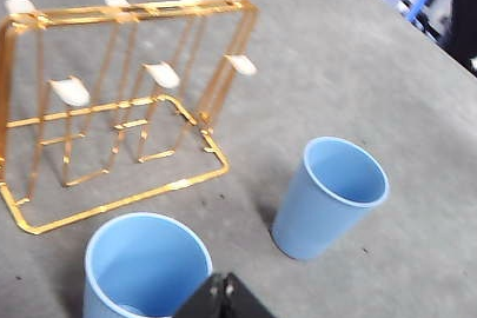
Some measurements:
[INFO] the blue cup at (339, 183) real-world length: 12.3 cm
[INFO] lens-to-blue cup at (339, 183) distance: 50.5 cm
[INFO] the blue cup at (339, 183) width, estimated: 6.9 cm
